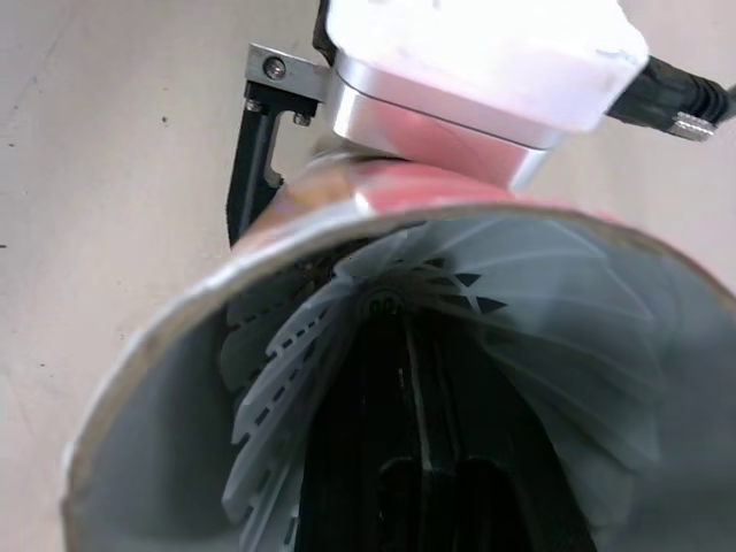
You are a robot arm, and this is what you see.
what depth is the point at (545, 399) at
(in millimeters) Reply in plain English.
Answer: Measured from the camera, the point at (545, 399) is 85 millimeters away.
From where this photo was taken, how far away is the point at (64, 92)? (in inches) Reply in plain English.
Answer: The z-distance from the camera to the point at (64, 92) is 6.6 inches.
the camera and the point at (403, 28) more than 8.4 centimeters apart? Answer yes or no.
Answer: No
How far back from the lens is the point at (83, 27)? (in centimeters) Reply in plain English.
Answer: The estimated depth of the point at (83, 27) from the camera is 16.7 centimeters.
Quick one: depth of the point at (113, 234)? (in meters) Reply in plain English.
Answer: The point at (113, 234) is at a depth of 0.172 meters.
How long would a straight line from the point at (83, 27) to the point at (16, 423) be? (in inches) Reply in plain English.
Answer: Straight-line distance, the point at (83, 27) to the point at (16, 423): 6.1 inches.
